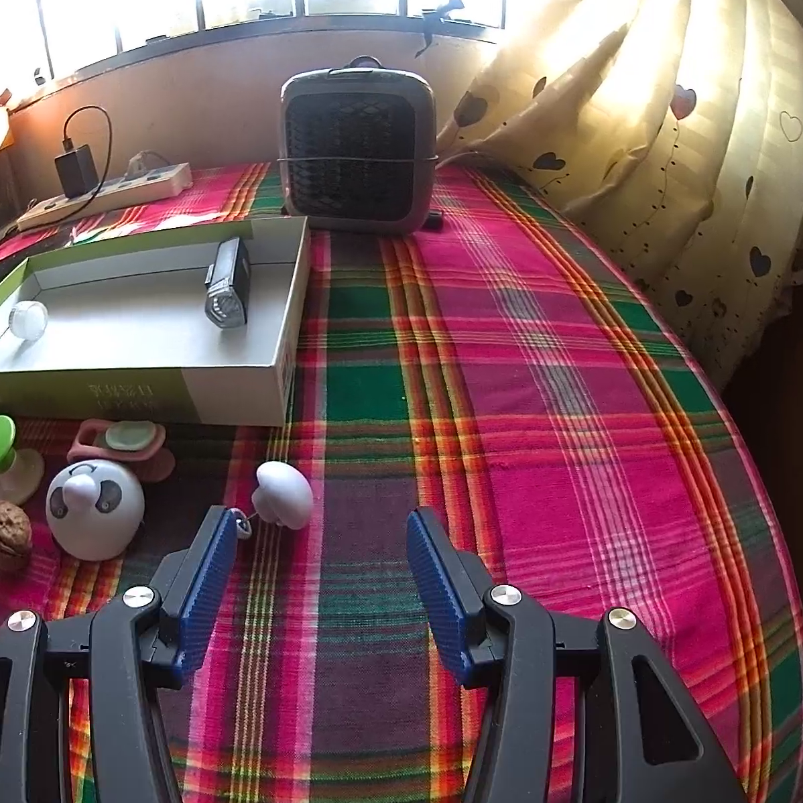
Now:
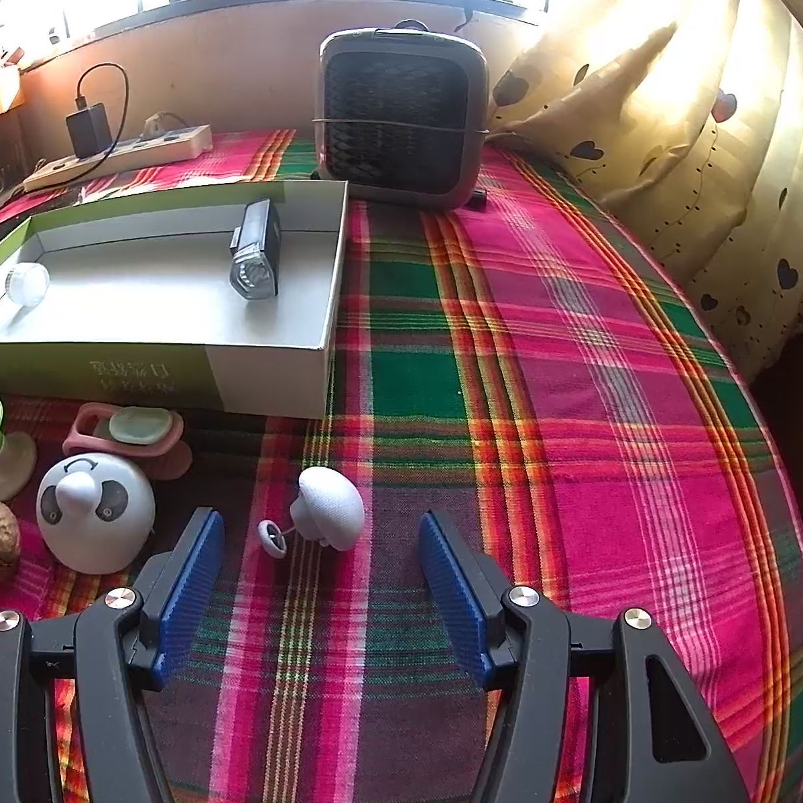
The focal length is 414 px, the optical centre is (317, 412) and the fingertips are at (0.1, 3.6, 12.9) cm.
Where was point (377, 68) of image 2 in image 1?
[333, 108]
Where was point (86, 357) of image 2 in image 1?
[83, 382]
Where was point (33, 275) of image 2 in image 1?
[33, 312]
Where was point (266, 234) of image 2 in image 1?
[235, 269]
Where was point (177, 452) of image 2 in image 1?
[161, 457]
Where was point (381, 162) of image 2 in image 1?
[340, 195]
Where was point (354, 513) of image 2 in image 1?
[302, 497]
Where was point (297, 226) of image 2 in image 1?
[265, 260]
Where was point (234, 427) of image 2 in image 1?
[209, 436]
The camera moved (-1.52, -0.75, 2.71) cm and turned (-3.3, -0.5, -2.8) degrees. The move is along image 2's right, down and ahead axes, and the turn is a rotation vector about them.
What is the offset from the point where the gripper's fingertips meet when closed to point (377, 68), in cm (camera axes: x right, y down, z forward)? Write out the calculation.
Same point in image 1: (333, 108)
Lens distortion: too large to triangulate
Estimated depth ≈ 19.1 cm
Right of the camera ≈ 3.8 cm
Down from the camera ≈ -21.6 cm
Offset = (right, down, depth) − fingertips = (3.8, -21.6, 19.1) − (0.1, 3.6, 12.9) = (3.7, -25.2, 6.2) cm
Between the fingers? no
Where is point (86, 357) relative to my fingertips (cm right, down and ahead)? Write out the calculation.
Same point in image 1: (83, 382)
Lens distortion: noticeable, but triangulation still works here
Without the rotation = (83, 382) rotated by (3.3, 0.5, 2.8) degrees = (89, 347)
Parallax in y = 347 − 357 = -10 px
Pixels from centre = 347 − 412 = -65 px
Depth = (focal length × move down − pixels from centre × move ahead) ÷ parallax = (414 × (-0.75) − (-65) × 2.71) ÷ (-10) = (-310.5 − (-176.15)) ÷ (-10) = -134.35 ÷ (-10) = 13.4 cm
Right of the camera ≈ -8.5 cm
Down from the camera ≈ -2.0 cm
Offset = (right, down, depth) − fingertips = (-8.5, -2.0, 13.4) − (0.1, 3.6, 12.9) = (-8.6, -5.6, 0.5) cm
Between the fingers? no
